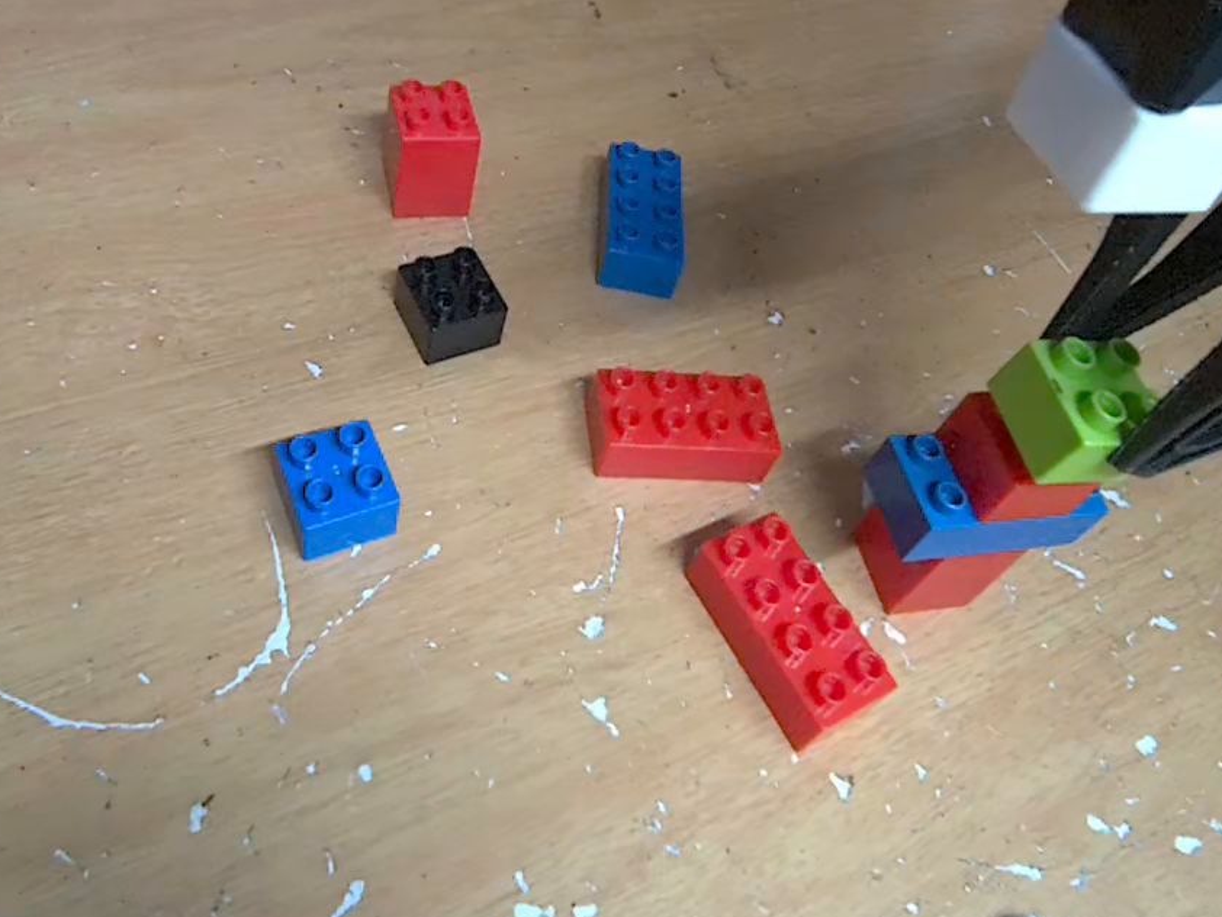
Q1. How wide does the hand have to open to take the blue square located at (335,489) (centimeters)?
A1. Close to 3.3 centimeters.

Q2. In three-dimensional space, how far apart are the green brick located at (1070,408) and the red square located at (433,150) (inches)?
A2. My estimate is 9.0 inches.

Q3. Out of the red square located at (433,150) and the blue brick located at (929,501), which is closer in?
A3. Going with the blue brick.

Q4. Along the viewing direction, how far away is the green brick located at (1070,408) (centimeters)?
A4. Looks like 25.2 centimeters.

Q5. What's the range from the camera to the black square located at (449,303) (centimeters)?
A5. It's 35.2 centimeters away.

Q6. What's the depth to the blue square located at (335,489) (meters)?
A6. That's 0.303 meters.

